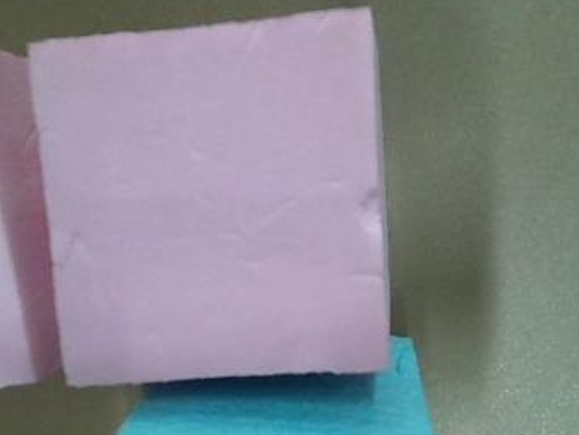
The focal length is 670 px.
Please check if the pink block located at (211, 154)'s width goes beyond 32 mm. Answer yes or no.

Yes

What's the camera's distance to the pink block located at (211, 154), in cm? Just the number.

11.2

